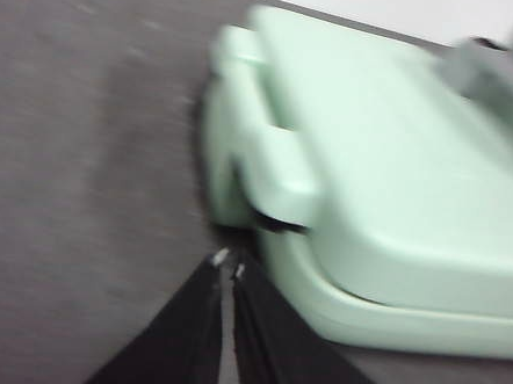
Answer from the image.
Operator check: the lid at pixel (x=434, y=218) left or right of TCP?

Hmm, right.

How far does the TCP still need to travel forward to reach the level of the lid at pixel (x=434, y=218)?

Around 9.8 centimeters to go.

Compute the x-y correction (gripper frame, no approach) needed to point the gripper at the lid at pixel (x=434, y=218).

It's 8.8 centimeters right and 4.0 centimeters down.

